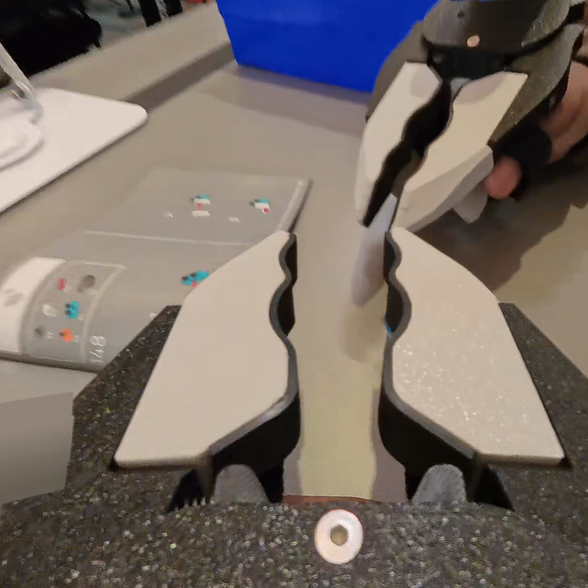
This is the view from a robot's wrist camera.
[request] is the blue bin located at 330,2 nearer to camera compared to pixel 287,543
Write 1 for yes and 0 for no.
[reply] 0
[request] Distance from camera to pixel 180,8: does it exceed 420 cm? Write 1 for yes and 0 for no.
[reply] 0
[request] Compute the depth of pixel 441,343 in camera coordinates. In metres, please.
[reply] 0.081 m.
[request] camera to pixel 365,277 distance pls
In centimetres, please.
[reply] 23.2 cm.
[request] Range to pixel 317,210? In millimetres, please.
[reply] 276 mm.
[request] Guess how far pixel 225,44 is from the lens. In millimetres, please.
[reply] 513 mm.
